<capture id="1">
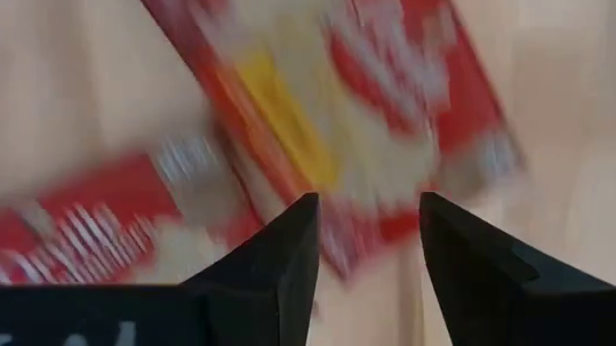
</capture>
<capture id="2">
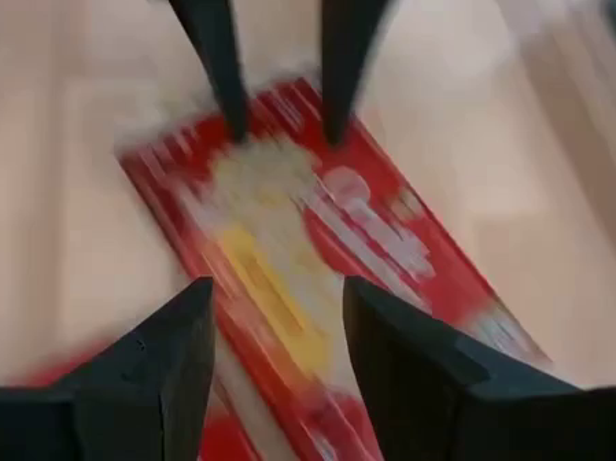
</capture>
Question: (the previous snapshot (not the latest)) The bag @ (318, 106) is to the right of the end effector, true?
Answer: No.

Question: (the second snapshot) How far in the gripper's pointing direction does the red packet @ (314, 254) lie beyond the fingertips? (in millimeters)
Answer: 65 mm.

